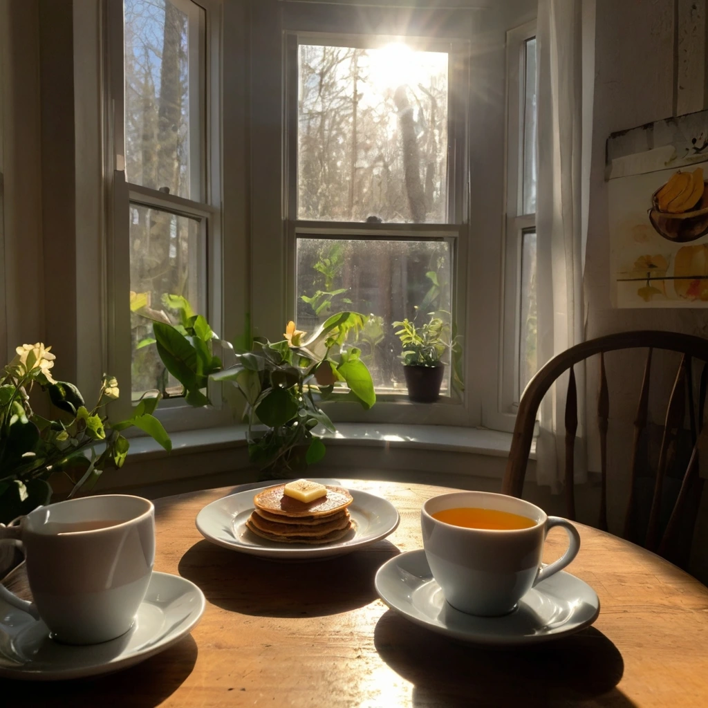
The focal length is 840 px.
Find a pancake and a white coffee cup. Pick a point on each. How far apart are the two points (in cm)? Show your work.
Pancake: at (299, 538), depth: about 75.1 cm
White coffee cup: at (490, 552), depth: about 60.4 cm
Gap across the image: about 14.9 cm
Depth gap = 75.1 - 60.4 = 14.7 cm
Total distance = sqrt(gap across the image^2 + depth gap^2) = sqrt(14.9^2 + 14.7^2) = 20.9 cm
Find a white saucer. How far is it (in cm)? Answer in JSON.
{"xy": [512, 628], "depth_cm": 60.7}
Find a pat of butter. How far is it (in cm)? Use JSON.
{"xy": [304, 491], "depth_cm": 77.7}
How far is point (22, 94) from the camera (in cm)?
114.7
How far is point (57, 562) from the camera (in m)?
0.574
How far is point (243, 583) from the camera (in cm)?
70.8
